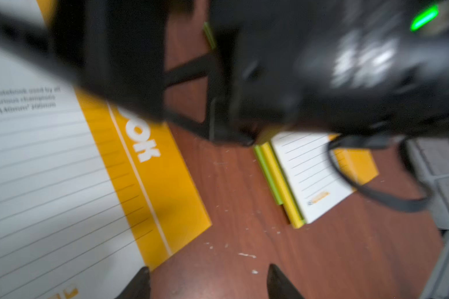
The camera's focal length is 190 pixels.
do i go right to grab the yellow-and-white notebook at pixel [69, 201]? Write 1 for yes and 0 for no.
0
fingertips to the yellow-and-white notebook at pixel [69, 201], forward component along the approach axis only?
4.0 centimetres
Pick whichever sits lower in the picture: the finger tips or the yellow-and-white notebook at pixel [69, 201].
the finger tips
